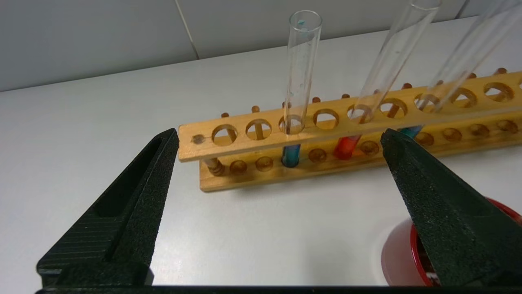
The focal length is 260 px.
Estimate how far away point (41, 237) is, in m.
0.297
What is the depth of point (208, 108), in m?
0.363
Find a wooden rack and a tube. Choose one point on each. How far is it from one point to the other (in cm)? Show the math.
Wooden rack: at (249, 165), depth ~ 29.6 cm
Tube: at (494, 23), depth ~ 15.0 cm
Offset across the image ~ 17.2 cm
Depth offset = 29.6 - 15.0 = 14.6 cm
Total distance = sqrt(offset across the image**2 + depth offset**2) = sqrt(17.2**2 + 14.6**2) = 22.6 cm
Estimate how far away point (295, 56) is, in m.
0.152
